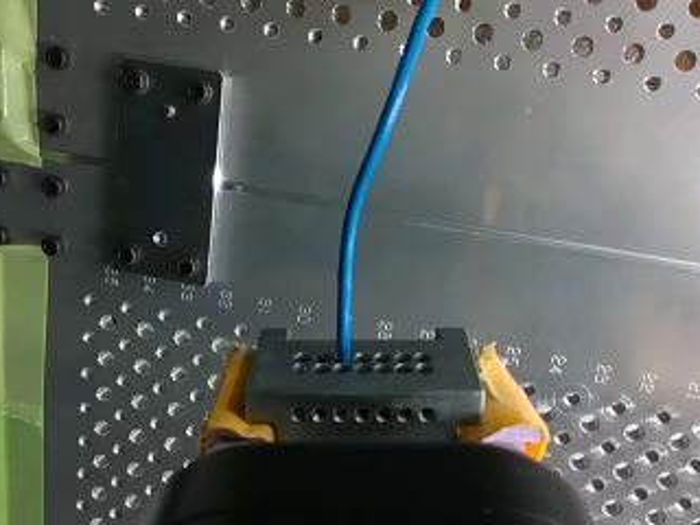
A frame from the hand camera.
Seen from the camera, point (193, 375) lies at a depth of 33.4 cm.
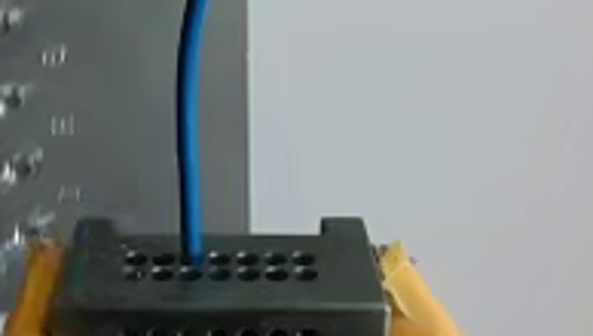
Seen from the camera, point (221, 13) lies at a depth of 22.7 cm.
